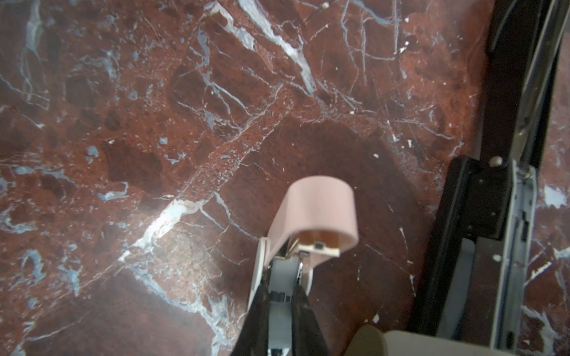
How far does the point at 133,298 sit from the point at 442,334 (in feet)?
0.607

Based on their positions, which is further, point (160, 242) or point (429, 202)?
point (429, 202)

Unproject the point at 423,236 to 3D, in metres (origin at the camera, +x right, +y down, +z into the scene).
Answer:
(0.098, 0.036, 0.134)

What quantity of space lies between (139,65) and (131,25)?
0.073 feet

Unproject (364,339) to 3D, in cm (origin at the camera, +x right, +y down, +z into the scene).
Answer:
(5.1, 8.8, 11.8)

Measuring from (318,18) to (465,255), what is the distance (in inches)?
6.63

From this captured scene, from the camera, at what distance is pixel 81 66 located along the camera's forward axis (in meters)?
0.114

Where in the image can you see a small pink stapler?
(318, 200)

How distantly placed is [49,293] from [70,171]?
0.062 m

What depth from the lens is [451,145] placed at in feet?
0.457

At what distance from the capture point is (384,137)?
0.134 meters

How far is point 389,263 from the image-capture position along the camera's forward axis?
0.429 feet

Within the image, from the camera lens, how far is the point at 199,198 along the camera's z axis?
4.66 inches

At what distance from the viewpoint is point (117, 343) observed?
0.110 meters

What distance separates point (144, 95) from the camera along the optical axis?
11.7cm

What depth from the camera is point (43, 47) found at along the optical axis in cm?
11.2
